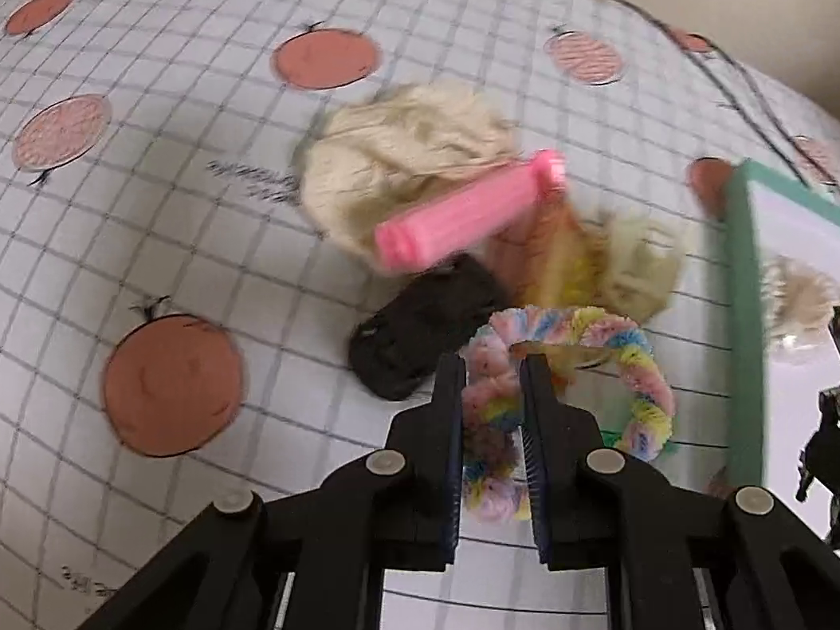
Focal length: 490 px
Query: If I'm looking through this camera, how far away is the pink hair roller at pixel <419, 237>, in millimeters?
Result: approx. 179 millimeters
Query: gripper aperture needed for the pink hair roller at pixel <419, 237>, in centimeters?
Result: approx. 2.3 centimeters
